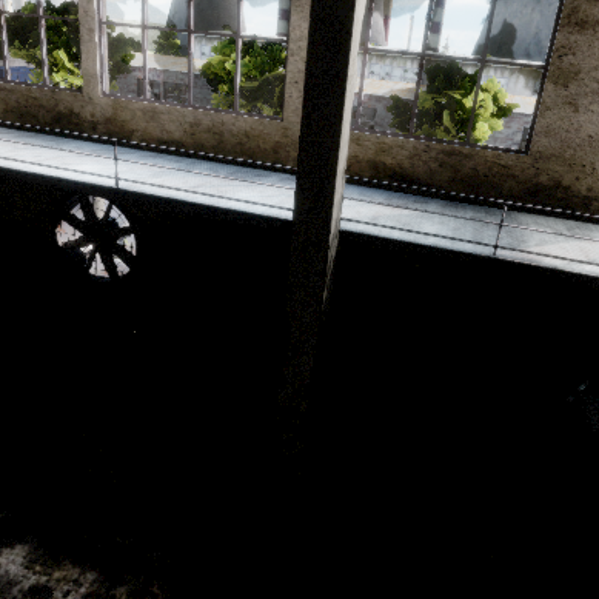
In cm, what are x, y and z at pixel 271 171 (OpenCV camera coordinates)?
(-50, -237, 875)

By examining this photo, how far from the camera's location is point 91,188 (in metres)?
7.22

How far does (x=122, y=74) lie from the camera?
3192 centimetres

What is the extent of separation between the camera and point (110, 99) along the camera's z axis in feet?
30.1

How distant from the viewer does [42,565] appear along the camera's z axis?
659cm

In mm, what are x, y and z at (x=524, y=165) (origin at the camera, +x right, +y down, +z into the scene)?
(3546, -2145, 7359)

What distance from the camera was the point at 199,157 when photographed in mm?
9085

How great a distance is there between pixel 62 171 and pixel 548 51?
7.50 metres

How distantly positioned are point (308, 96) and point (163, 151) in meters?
5.07

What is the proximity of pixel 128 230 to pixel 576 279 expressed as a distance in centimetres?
831

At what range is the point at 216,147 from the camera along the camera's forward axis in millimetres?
8892

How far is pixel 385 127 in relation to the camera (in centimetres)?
2795

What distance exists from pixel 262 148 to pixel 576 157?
5175 mm

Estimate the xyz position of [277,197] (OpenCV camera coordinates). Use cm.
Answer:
(-32, -155, 720)

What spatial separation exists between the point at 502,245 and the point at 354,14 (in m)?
3.33

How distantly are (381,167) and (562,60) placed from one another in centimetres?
313

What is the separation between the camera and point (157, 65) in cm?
3187

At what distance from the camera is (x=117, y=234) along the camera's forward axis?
10379mm
